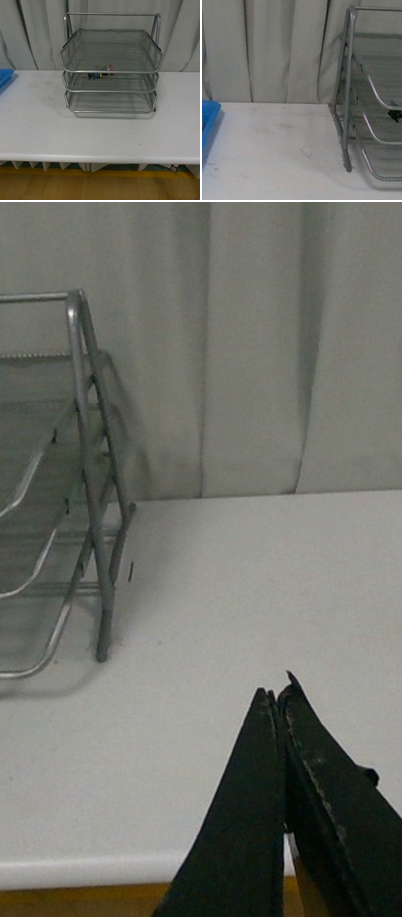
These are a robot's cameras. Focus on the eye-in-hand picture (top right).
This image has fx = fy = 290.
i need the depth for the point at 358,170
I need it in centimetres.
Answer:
approximately 53.0 cm
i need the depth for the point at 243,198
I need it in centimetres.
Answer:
approximately 44.4 cm
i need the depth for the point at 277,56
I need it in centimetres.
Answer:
approximately 69.7 cm
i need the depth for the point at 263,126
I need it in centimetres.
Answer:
approximately 65.7 cm
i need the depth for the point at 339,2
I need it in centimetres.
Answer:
approximately 64.0 cm
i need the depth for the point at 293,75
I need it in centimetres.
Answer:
approximately 70.6 cm
